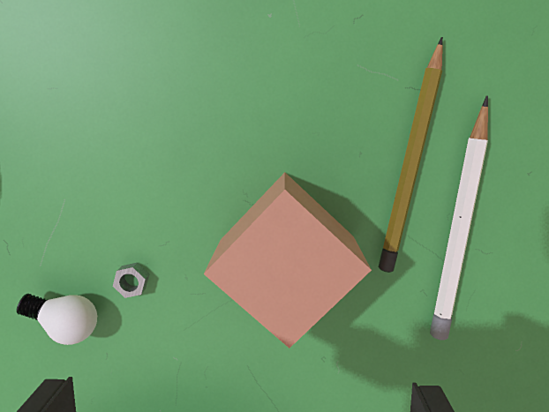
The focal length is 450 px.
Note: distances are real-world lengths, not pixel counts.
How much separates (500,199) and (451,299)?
59mm

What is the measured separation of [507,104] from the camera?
8.88 inches

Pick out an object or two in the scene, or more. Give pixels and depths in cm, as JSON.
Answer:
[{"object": "bulb", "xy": [61, 316], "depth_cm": 23.0}, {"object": "cube", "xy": [287, 261], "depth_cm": 19.2}, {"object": "pencil", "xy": [412, 160], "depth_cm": 22.5}, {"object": "nut", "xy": [125, 286], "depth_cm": 24.7}]

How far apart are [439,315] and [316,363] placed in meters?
0.07

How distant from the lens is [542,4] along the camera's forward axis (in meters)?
0.21

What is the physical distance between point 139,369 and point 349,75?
204 millimetres

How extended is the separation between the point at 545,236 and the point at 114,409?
0.875 ft

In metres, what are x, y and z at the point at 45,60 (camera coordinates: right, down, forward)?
(-0.116, -0.074, 0.226)

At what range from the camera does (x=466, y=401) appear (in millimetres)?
262

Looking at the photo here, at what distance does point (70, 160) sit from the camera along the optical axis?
237mm

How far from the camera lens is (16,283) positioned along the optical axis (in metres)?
0.25

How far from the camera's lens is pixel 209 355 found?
26.0cm

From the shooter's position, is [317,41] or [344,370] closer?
[317,41]

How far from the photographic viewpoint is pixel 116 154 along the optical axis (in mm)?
236

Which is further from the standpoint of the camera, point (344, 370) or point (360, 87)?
point (344, 370)

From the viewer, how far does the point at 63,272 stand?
251mm

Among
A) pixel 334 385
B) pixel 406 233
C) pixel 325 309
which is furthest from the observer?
pixel 334 385

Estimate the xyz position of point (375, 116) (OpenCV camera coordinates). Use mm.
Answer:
(52, -46, 228)
